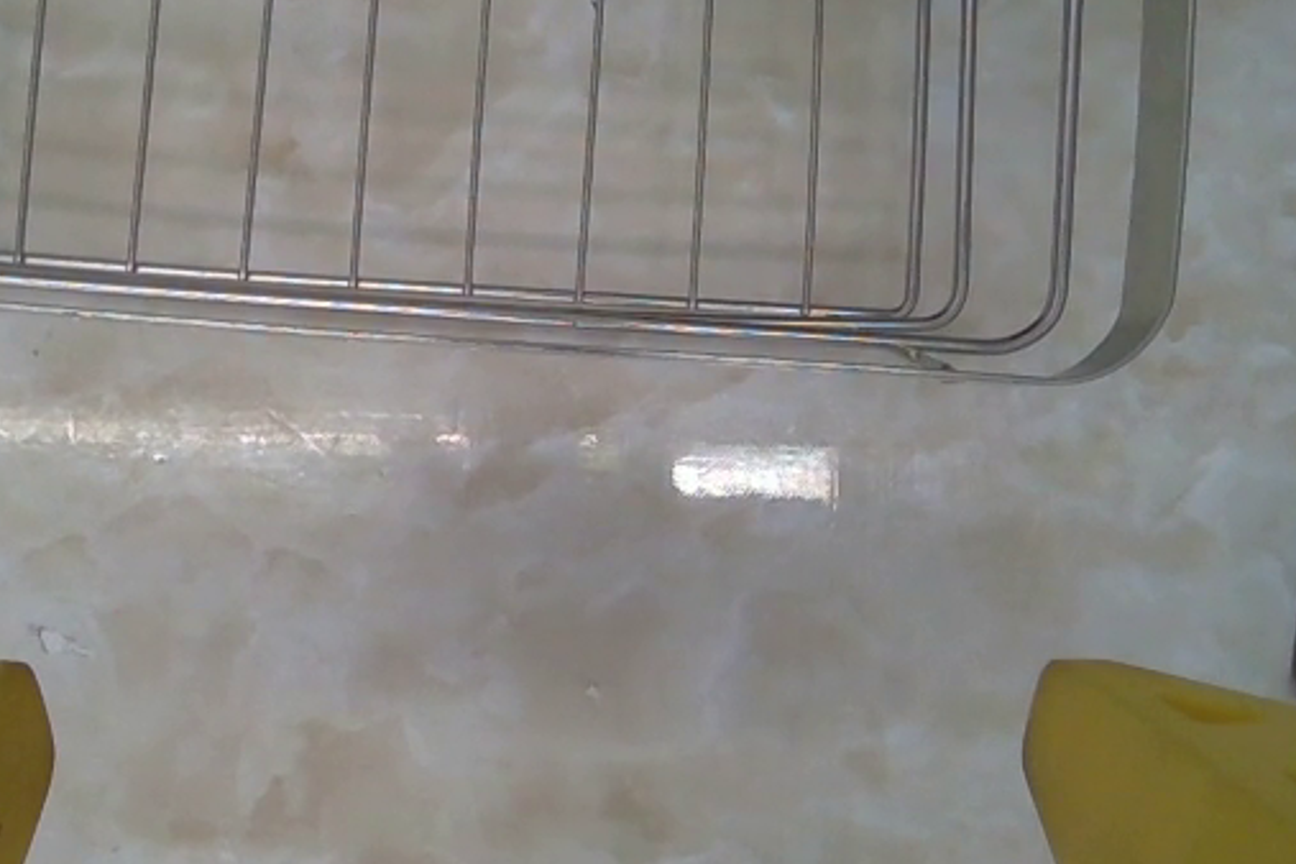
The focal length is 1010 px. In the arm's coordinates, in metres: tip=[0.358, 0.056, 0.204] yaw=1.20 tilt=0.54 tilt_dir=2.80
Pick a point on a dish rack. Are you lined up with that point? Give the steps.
Dish rack: at (267, 16)
Where the gripper would land: (544, 518)
Offset right in the picture ≈ -0.082 m
Offset up in the picture ≈ 0.146 m
Picture right, in the arm's axes = (cos(yaw), sin(yaw)) = (cos(1.20), sin(1.20)) = (0.362, 0.932)
Picture up, in the arm's axes = (-sin(yaw), cos(yaw)) = (-0.932, 0.362)
Move = offset right × picture right + offset up × picture up = -0.082 × (0.362, 0.932) + 0.146 × (-0.932, 0.362) = (-0.166, -0.024) m
New position = tip + move = (0.358, 0.056) + (-0.166, -0.024) = (0.192, 0.032) m
Distance to move = √((-0.166)² + (-0.024)²) = 0.168 m
Lined up (within 0.02 m)? 0.168 ≥ 0.02, so no
